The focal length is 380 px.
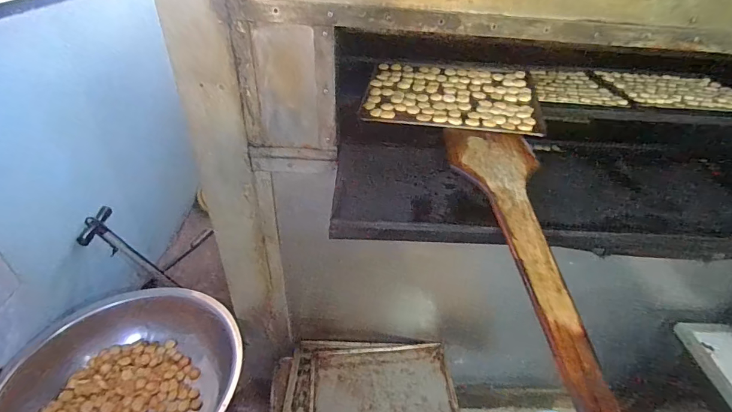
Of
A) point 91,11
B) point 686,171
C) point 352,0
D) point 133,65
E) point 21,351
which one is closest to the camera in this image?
point 352,0

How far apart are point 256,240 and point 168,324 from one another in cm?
58.0

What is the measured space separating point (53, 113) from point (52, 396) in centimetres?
85.5

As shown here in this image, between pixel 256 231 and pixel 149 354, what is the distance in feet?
2.114

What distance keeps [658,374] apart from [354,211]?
1.628m

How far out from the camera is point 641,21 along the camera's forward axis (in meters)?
0.715

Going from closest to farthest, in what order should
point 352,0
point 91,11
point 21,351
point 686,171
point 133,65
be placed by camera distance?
point 352,0 → point 686,171 → point 21,351 → point 91,11 → point 133,65

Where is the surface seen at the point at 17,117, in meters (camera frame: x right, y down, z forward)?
(-0.986, -0.250, 1.142)

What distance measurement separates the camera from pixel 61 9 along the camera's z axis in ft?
4.170

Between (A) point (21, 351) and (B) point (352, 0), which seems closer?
(B) point (352, 0)

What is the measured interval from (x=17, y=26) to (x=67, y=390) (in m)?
1.060

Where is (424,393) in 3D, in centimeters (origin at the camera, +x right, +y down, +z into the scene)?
(18.8, 59.3, 119.7)

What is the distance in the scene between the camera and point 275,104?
84.6cm

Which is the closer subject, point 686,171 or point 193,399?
point 686,171

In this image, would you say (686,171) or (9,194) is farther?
(9,194)

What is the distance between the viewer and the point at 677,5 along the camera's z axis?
69.5 cm

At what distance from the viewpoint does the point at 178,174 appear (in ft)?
6.380

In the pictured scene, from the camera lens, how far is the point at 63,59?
127.3 cm

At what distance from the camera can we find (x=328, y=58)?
0.779m

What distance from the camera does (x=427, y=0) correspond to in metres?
0.716

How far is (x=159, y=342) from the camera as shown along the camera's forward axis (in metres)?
1.355

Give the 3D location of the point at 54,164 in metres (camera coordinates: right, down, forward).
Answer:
(-1.016, -0.134, 1.311)

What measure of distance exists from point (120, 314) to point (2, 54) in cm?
82.3
